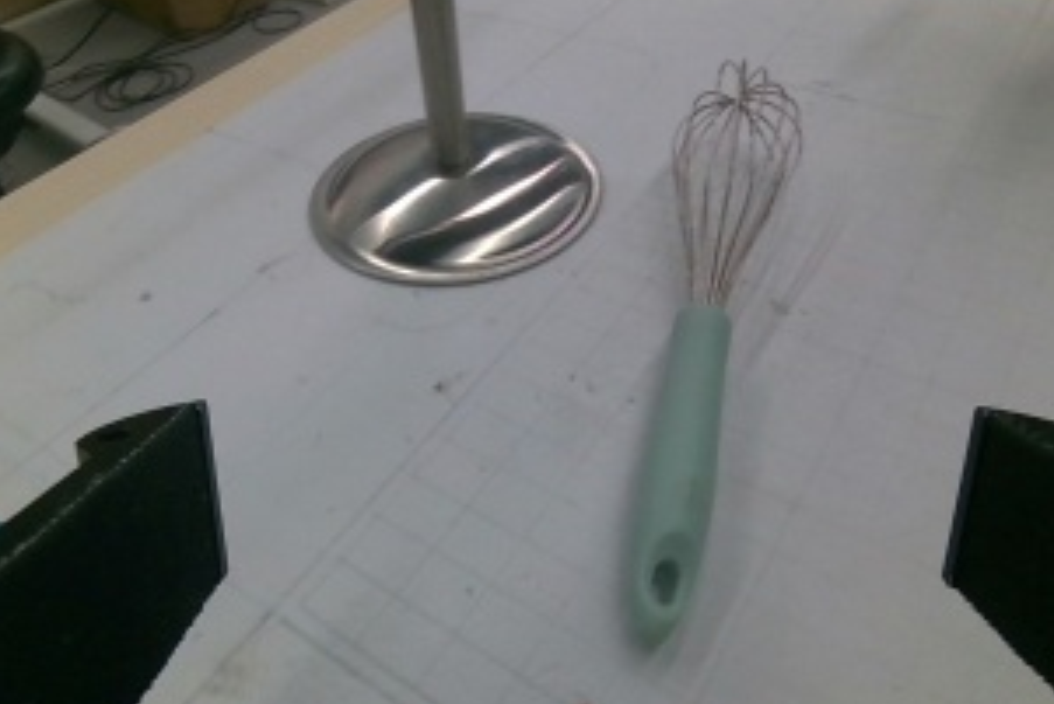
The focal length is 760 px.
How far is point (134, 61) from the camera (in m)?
1.913
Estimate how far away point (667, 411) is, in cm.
26.2
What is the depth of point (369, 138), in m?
0.422
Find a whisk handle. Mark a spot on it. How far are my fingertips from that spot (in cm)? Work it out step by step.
Where the fingertips would meet: at (573, 442), depth ≈ 11.4 cm
Whisk handle: at (681, 457), depth ≈ 24.8 cm
Ahead = object depth − fingertip depth = 24.8 − 11.4 = 13.4 cm
Right of the fingertips ≈ 4.7 cm
Down from the fingertips ≈ 1.4 cm
Total distance = √(ahead² + right² + down²) = √(13.4² + 4.7² + 1.4²) = 14.3 cm
